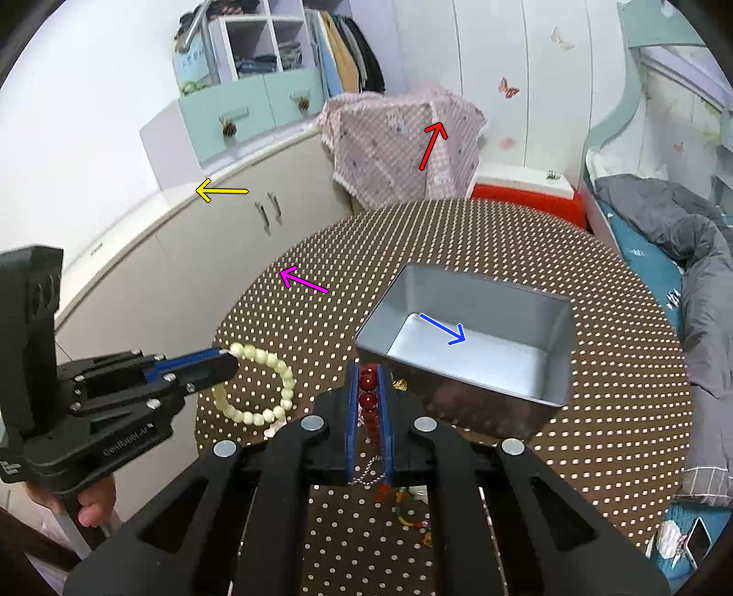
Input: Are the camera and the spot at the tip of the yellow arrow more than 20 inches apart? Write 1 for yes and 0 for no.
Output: 1
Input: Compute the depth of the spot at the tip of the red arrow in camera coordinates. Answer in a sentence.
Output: Its depth is about 33.9 inches.
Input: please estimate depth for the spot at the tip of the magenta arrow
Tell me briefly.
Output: Maybe 14.6 inches.
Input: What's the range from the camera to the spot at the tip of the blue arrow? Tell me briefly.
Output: Maybe 9.7 inches.
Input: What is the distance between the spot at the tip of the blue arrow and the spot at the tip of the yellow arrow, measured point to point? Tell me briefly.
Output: Around 29.5 inches, point to point.
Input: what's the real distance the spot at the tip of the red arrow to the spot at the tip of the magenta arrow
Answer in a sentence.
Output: It's about 33.8 inches.
